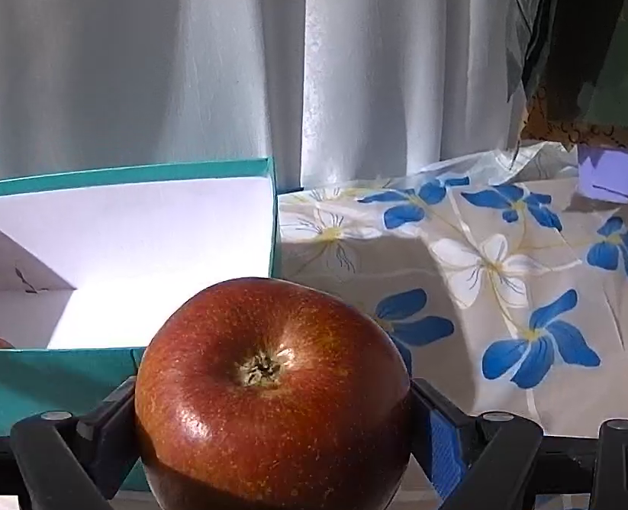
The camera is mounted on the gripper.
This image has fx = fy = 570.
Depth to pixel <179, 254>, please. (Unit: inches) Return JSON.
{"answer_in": 17.5}
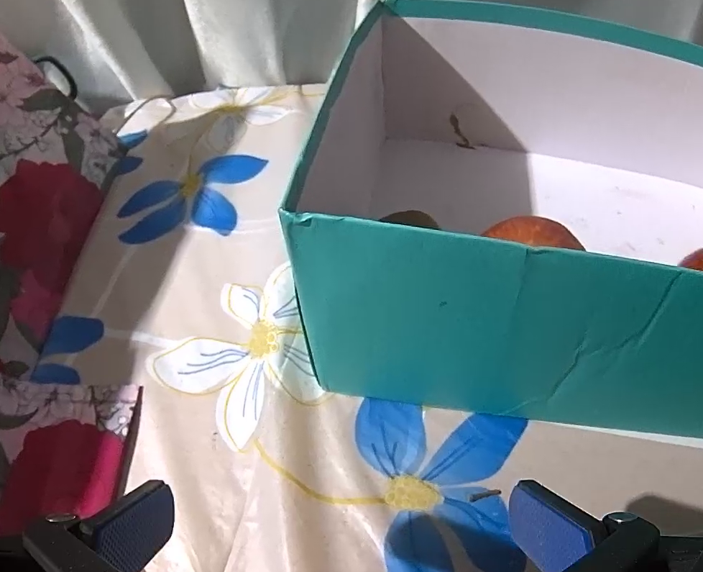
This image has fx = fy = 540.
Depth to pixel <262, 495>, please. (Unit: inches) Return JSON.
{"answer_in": 8.4}
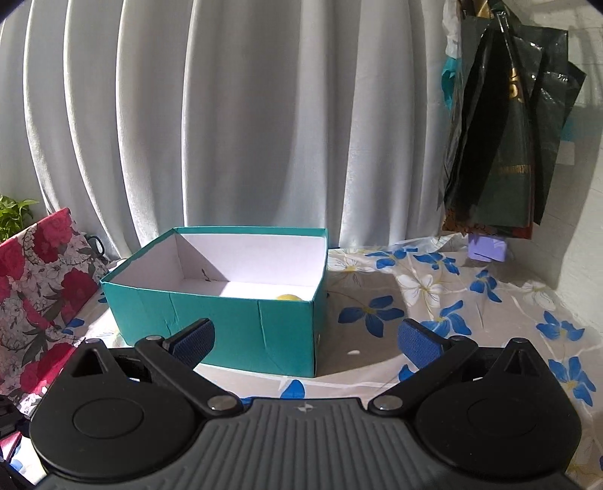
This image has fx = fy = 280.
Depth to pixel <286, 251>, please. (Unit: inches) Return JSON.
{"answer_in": 18.4}
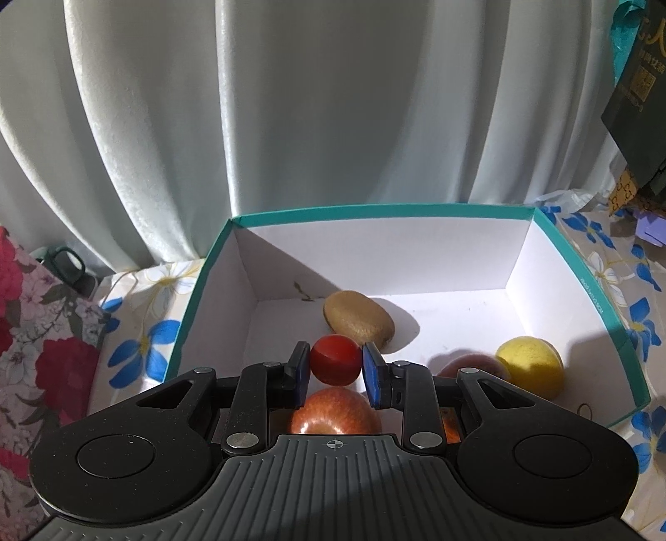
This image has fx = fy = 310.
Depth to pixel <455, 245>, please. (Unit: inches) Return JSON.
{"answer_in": 10.8}
